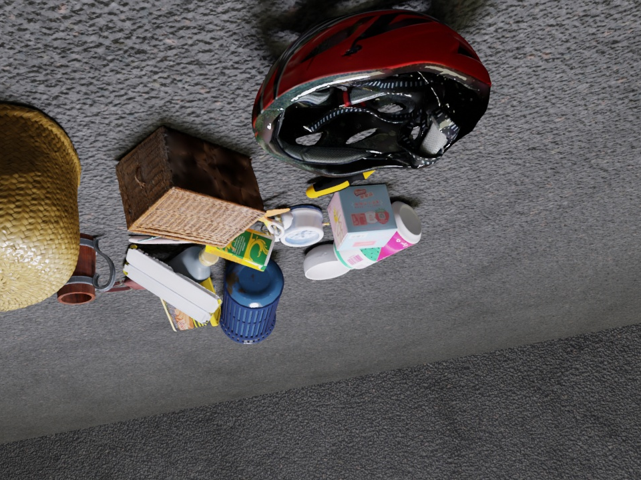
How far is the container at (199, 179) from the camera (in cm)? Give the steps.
Opposite edges: (119, 186), (258, 186)
True size ≈ 20.7 cm
Size in pixels = 258 - 119 = 139 px
Focal length ≈ 610 px
Distance from the camera = focal length * true size / size in pixels = 610 * 20.7 / 139 = 90.8 cm
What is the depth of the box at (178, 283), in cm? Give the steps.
Opposite edges: (125, 256), (215, 311)
True size ≈ 21.1 cm
Size in pixels = sqrt((215 - 125)^2 + (311 - 256)^2) = 105 px
Distance from the camera = focal length * true size / size in pixels = 610 * 21.1 / 105 = 122.6 cm
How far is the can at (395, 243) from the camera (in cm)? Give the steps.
Opposite edges: (344, 265), (413, 209)
True size ≈ 17.7 cm
Size in pixels = sqrt((413 - 344)^2 + (265 - 209)^2) = 89 px
Distance from the camera = focal length * true size / size in pixels = 610 * 17.7 / 89 = 121.3 cm
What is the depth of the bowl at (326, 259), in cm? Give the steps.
Opposite edges: (303, 268), (350, 268)
True size ≈ 10.2 cm
Size in pixels = 350 - 303 = 47 px
Distance from the camera = focal length * true size / size in pixels = 610 * 10.2 / 47 = 132.4 cm
